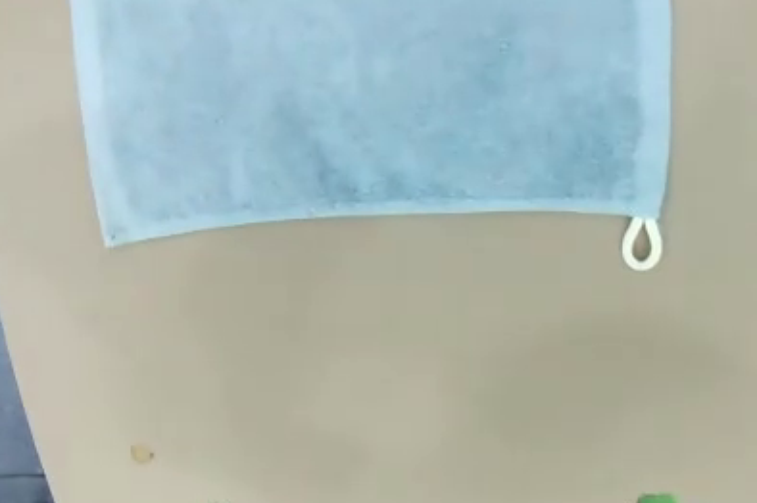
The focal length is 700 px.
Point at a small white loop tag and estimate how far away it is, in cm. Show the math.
Pixel: (636, 227)
Endpoints: (641, 219), (641, 271)
Span in pixels = 271 - 219 = 52 px
True span ~ 3.0 cm
Distance = focal length * true span / span in pixels = 700 * 3.0 / 52 = 40.4 cm
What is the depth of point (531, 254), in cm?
39.6
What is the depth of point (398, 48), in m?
0.36
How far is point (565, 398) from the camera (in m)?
0.43
